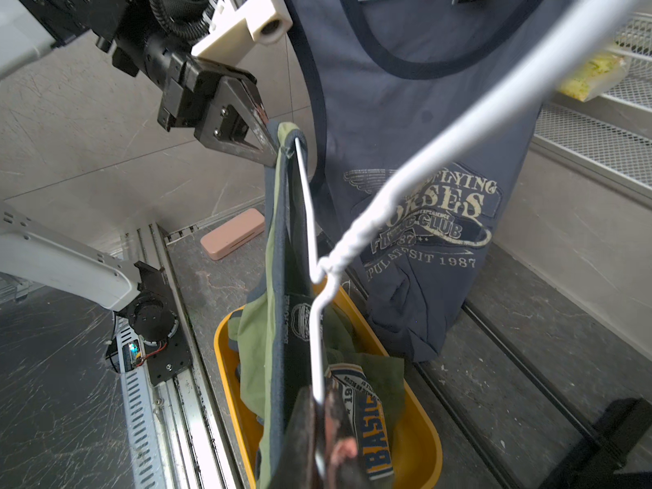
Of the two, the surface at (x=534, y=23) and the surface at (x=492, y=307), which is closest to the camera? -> That's the surface at (x=534, y=23).
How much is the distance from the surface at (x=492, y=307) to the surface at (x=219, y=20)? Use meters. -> They're about 0.638 metres apart.
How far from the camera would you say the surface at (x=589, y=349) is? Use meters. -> 0.523 metres.
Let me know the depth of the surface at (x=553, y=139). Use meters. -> Somewhere near 0.464 metres.
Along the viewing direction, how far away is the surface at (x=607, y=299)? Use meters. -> Close to 0.553 metres.
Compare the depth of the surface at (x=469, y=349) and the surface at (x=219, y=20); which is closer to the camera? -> That would be the surface at (x=219, y=20).
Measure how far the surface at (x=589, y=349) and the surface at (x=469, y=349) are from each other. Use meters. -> Best guess: 0.229 metres.
